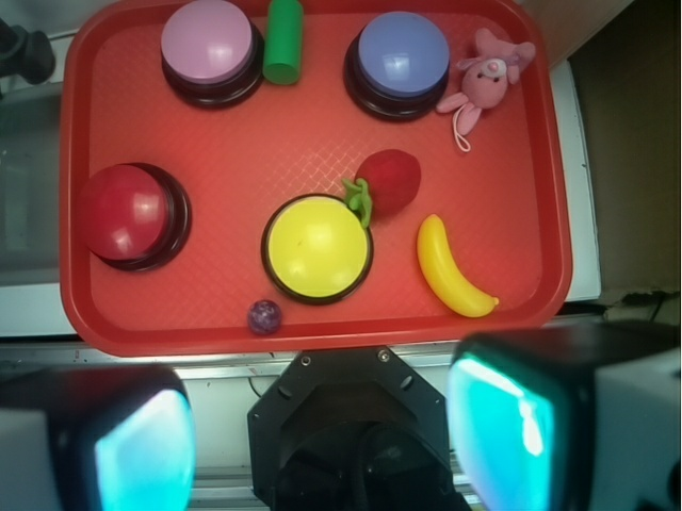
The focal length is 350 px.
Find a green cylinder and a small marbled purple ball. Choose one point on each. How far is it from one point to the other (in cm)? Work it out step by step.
Green cylinder: at (285, 42), depth ≈ 27.0 cm
Small marbled purple ball: at (264, 316), depth ≈ 26.2 cm
Offset across the image ≈ 21.5 cm
Depth offset = 27.0 - 26.2 = 0.8 cm
Straight-line distance = √(offset across the image² + depth offset²) = √(21.5² + 0.8²) = 21.5 cm
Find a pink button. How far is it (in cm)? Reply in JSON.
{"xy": [210, 44], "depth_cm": 26.0}
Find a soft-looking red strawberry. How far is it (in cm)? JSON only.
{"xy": [390, 181], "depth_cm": 24.5}
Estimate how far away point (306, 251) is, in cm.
25.1
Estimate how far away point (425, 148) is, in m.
0.292
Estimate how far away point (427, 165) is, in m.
0.292
